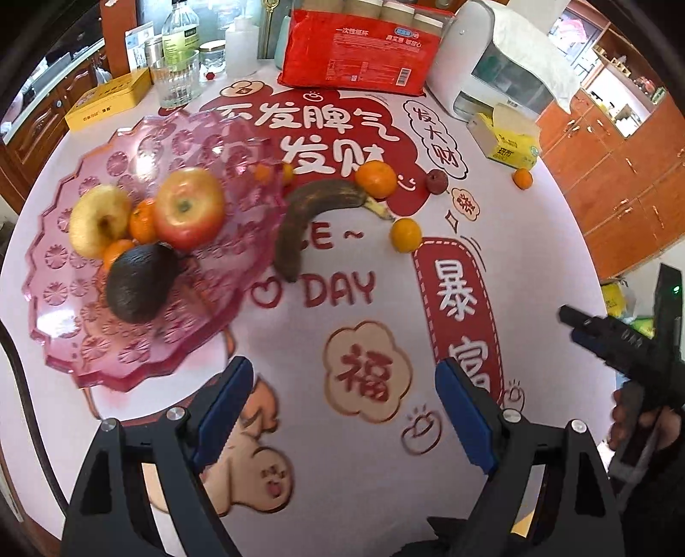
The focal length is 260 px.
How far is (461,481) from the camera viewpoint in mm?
200

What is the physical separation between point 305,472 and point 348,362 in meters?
0.105

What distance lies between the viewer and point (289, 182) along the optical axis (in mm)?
261

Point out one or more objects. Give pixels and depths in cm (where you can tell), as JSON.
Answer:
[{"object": "small red fruit", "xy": [436, 181], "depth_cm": 29.9}, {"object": "yellow tissue box", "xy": [510, 139], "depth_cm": 36.2}, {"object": "blackened banana", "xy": [308, 218], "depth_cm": 24.2}, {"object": "dark avocado", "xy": [137, 285], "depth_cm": 14.6}, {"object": "pink glass fruit plate", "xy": [55, 300]}, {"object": "drinking glass", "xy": [176, 81]}]

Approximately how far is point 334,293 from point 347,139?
0.744 ft

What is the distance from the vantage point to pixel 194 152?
0.720ft

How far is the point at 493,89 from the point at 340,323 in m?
0.510

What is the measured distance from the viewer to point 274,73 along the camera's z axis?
365 millimetres

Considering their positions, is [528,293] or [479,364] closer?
[479,364]

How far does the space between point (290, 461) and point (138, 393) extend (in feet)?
0.480

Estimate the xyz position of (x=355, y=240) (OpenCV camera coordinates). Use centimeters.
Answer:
(1.5, -5.1, 26.6)

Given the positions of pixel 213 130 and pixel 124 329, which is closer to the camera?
pixel 124 329

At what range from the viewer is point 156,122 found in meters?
0.192

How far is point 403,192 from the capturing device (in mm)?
307

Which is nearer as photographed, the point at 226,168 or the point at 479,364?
the point at 226,168

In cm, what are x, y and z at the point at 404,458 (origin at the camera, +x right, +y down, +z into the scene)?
(5.8, 15.3, 20.1)

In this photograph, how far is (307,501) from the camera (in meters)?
0.171

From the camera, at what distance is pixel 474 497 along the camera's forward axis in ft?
0.641
